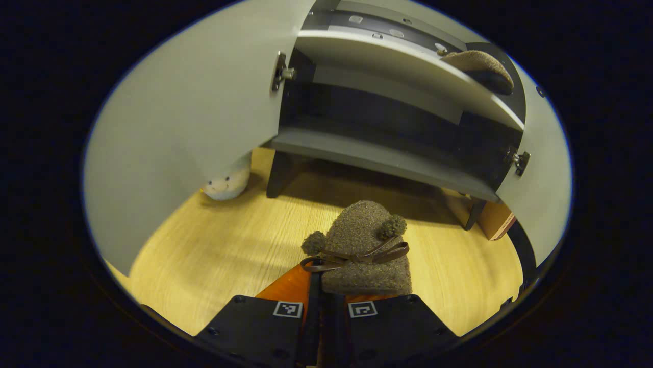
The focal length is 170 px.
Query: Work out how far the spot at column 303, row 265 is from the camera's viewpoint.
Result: In camera coordinates, the spot at column 303, row 265 has a depth of 11.3 cm.
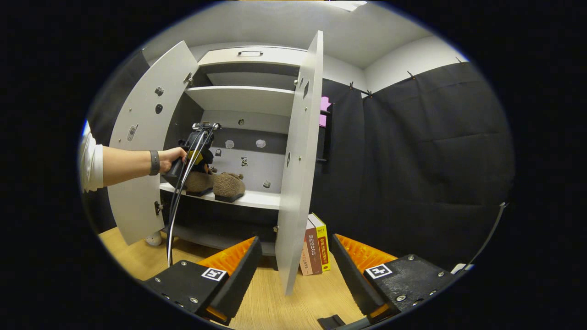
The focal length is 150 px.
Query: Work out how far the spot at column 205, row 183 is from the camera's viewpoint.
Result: In camera coordinates, the spot at column 205, row 183 has a depth of 41.3 cm.
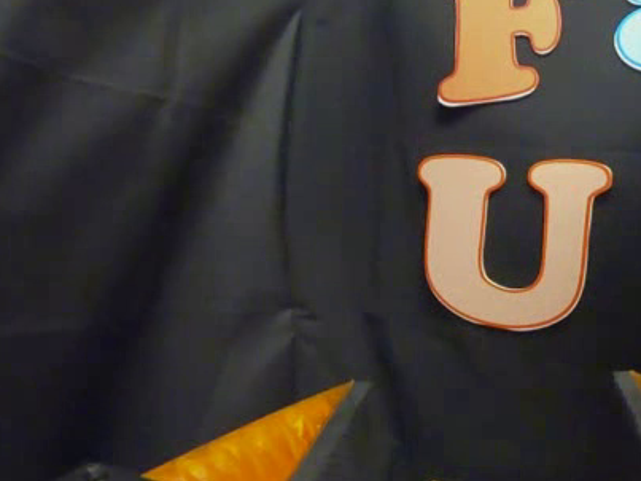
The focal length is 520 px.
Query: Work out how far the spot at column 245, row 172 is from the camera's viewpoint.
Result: In camera coordinates, the spot at column 245, row 172 has a depth of 87.6 cm.
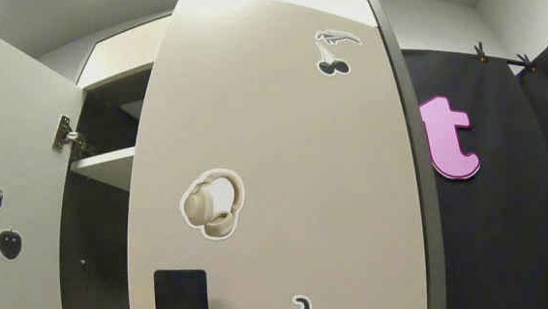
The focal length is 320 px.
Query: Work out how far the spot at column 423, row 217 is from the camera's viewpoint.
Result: In camera coordinates, the spot at column 423, row 217 has a depth of 24.2 cm.
